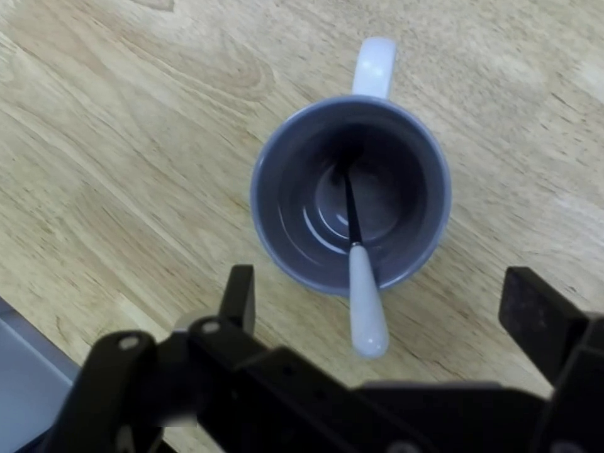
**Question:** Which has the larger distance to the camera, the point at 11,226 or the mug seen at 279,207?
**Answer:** the point at 11,226

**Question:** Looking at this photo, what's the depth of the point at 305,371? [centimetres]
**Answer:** 9.1 centimetres

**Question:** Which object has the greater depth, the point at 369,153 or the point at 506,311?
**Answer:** the point at 369,153

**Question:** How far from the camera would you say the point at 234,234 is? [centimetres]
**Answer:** 33.4 centimetres

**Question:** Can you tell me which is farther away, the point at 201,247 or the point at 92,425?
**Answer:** the point at 201,247

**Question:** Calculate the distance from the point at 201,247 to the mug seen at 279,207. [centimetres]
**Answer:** 13.1 centimetres

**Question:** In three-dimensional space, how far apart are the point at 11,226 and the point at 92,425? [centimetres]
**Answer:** 34.3 centimetres

